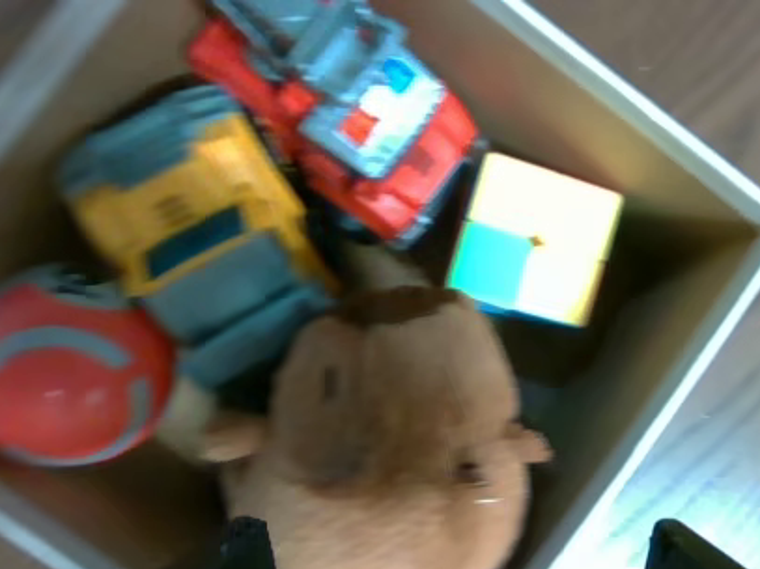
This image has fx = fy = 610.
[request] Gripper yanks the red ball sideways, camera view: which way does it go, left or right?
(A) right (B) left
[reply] A
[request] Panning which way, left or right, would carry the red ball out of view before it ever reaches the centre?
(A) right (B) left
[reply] A
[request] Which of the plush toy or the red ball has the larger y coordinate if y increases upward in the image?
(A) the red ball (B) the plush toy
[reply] A
